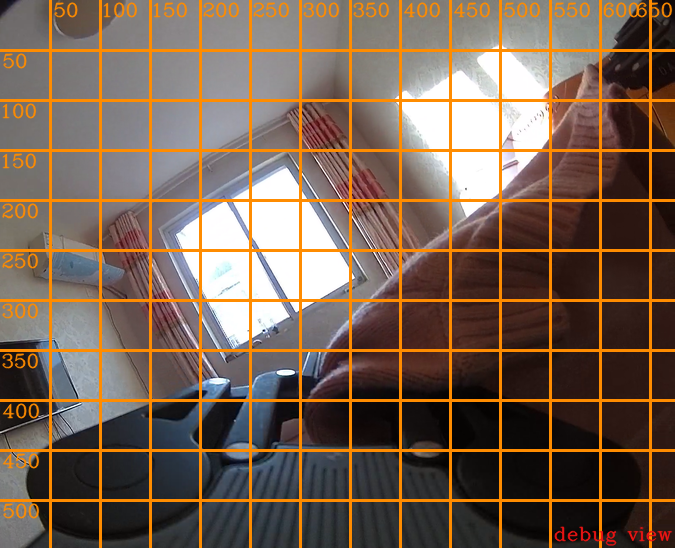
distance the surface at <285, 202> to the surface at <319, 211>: 33 centimetres
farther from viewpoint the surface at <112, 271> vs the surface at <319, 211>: The surface at <319, 211>
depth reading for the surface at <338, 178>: 257 centimetres
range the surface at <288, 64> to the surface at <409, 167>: 127 centimetres
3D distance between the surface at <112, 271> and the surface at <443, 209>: 268 centimetres
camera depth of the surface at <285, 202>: 276 centimetres
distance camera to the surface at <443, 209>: 223 centimetres
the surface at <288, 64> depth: 198 centimetres
